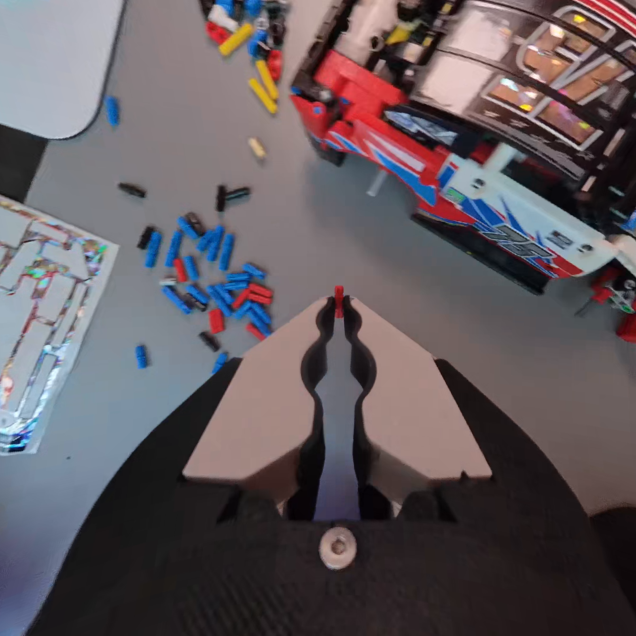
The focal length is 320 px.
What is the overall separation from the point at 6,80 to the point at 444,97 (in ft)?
0.91

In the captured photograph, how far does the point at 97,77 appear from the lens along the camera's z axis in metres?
0.22

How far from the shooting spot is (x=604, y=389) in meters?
0.19

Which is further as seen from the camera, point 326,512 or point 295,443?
point 326,512

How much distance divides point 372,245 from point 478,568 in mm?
186

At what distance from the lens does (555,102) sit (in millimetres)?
129

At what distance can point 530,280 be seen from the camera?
0.627 feet

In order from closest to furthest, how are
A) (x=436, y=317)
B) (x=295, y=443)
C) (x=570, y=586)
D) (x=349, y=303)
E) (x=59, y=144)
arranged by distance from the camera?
(x=570, y=586) < (x=295, y=443) < (x=349, y=303) < (x=436, y=317) < (x=59, y=144)

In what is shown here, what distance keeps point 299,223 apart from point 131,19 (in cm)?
16.6

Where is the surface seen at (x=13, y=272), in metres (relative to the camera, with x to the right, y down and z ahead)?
(-0.201, -0.030, 0.232)

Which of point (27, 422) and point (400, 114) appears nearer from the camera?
point (400, 114)

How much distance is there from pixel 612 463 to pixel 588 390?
0.05m

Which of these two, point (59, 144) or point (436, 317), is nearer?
point (436, 317)

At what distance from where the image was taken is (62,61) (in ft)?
0.73

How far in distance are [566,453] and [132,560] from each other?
0.25 m

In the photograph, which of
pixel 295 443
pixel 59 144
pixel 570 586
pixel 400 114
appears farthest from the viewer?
pixel 59 144

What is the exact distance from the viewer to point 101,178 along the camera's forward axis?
9.02 inches

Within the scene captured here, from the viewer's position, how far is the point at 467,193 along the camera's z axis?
0.538 ft

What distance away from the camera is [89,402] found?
23.8cm

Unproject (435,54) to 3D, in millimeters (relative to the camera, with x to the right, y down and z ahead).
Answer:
(55, -119, 145)

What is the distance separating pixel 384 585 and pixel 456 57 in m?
0.19

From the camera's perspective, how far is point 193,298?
221 millimetres

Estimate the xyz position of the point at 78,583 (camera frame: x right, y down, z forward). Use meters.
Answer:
(-0.036, 0.041, 0.051)
